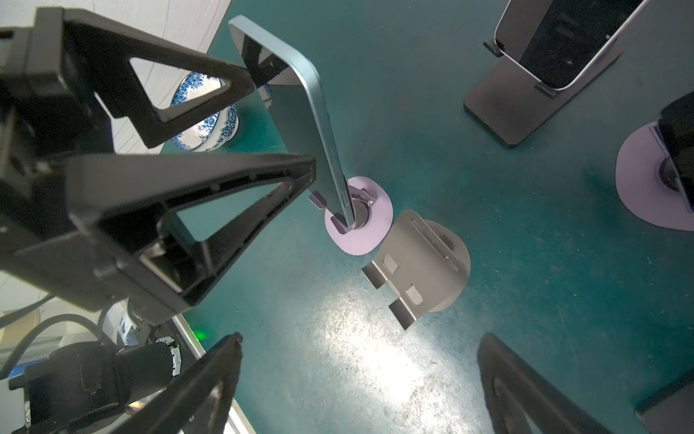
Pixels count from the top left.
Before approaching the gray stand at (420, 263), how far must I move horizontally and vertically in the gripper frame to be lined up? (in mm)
45 millimeters to the right, 20 millimeters down
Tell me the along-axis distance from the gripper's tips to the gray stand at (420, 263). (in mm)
74 millimeters
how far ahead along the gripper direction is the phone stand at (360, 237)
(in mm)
178 millimeters
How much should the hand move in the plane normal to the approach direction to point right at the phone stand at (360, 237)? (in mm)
5 millimeters to the right, 67 millimeters down
